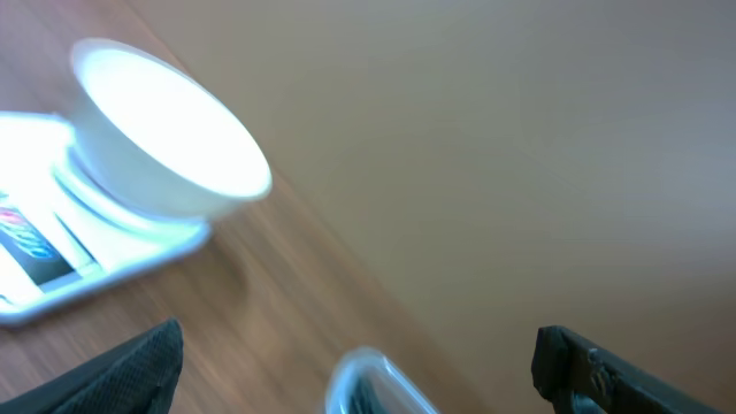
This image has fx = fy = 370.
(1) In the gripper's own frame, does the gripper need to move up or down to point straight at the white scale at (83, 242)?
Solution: down
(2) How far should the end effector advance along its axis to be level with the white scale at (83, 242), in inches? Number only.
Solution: 6.0
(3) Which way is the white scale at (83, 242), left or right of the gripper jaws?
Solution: left
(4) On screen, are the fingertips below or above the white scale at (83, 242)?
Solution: below
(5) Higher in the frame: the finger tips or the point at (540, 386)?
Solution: the finger tips
